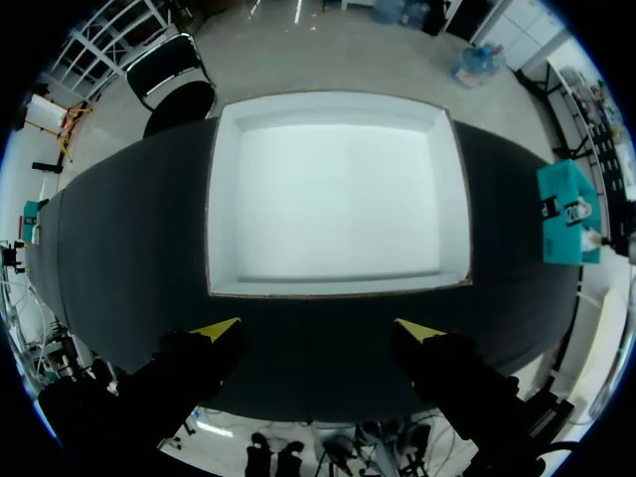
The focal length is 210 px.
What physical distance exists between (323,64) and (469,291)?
2.309 ft

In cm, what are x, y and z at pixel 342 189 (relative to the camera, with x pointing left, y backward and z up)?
(-4.0, -35.0, 9.3)

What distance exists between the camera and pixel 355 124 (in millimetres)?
348

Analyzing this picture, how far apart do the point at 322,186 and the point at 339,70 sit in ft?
1.37

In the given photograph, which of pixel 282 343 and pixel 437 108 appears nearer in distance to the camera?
pixel 437 108

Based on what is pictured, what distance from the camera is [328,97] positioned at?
0.837ft

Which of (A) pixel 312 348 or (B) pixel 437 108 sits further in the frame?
(A) pixel 312 348

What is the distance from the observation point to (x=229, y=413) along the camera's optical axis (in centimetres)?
35.0

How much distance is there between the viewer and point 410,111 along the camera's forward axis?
262 millimetres

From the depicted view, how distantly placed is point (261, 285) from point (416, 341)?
27.7 cm

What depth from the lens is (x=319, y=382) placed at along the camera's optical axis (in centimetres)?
35.0

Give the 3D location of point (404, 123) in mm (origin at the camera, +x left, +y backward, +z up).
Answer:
(-164, -329, 229)

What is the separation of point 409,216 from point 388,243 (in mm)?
66

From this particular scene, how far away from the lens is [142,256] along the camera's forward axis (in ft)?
1.15

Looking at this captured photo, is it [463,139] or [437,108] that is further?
[463,139]

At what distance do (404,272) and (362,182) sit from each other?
0.18 metres

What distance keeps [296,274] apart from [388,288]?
0.501ft

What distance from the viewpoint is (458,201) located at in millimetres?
276

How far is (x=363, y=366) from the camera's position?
13.77 inches

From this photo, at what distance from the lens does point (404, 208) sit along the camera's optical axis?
0.35 metres

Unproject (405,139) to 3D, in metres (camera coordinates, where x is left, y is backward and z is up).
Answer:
(-0.169, -0.349, 0.203)
